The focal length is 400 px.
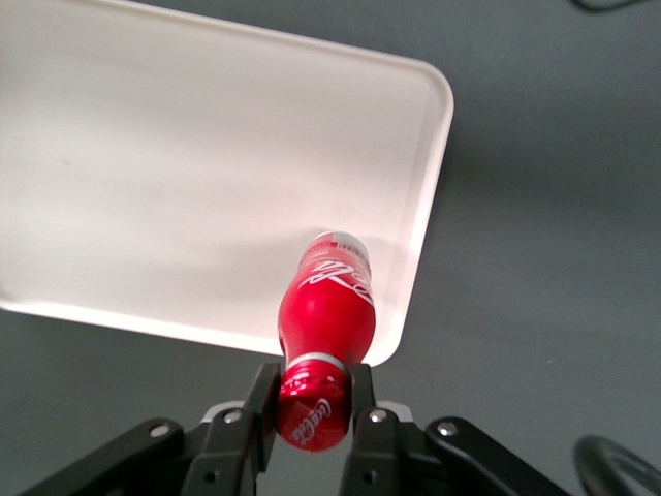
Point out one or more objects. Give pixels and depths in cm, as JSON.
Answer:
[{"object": "small red coke bottle", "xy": [326, 313], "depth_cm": 17.0}, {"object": "pale beige-pink tray", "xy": [155, 175], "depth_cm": 32.5}]

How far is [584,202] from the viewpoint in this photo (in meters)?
0.34

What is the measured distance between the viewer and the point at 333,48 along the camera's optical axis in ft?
1.01

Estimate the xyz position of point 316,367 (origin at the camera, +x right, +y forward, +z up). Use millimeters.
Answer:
(-6, 138, -41)

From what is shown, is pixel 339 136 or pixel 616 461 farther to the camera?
pixel 616 461

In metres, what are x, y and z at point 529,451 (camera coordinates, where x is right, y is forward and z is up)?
(0.195, 0.397, -0.204)

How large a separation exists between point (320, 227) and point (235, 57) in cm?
15.0

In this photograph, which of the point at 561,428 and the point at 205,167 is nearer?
the point at 205,167

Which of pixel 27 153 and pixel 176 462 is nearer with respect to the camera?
pixel 176 462

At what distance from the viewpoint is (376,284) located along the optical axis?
0.35m

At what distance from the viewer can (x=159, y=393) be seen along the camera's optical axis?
37.0 cm

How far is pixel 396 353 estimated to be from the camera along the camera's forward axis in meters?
0.37

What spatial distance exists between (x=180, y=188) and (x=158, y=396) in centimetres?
19.6

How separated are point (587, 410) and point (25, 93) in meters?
0.57

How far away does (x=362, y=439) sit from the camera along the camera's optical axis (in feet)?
0.32

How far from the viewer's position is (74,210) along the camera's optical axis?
1.081ft

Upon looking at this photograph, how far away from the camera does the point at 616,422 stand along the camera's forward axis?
1.289ft

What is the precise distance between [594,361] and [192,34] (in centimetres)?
45.6
